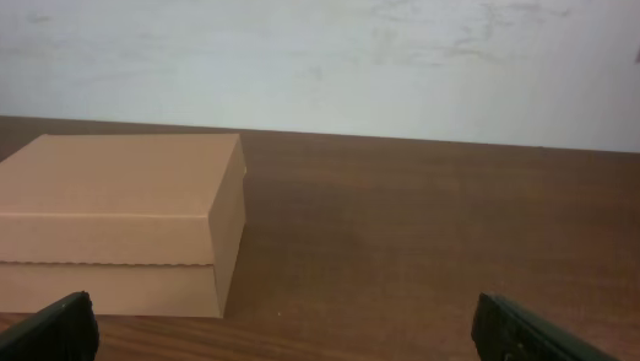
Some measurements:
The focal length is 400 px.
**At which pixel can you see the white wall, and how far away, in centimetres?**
[292, 32], 56 centimetres

